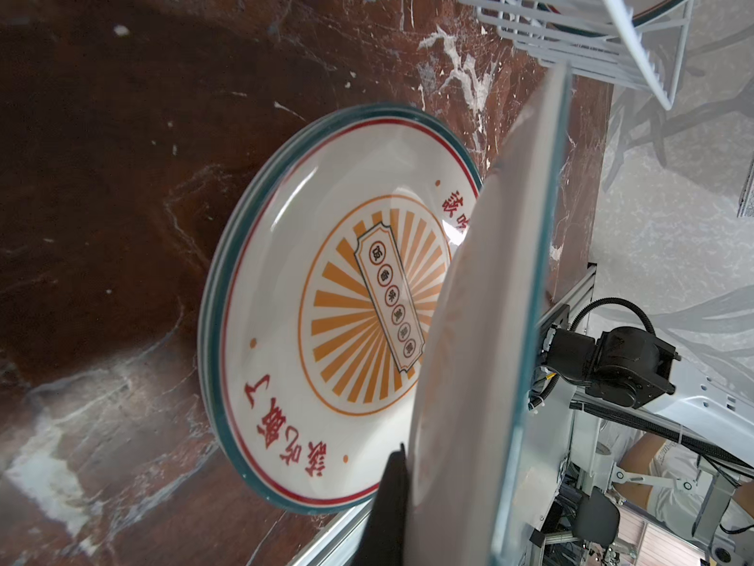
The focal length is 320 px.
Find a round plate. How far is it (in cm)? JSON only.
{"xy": [347, 228], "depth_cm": 14.9}
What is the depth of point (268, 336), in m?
0.127
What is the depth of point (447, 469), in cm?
6.3
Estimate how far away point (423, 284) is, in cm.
20.4
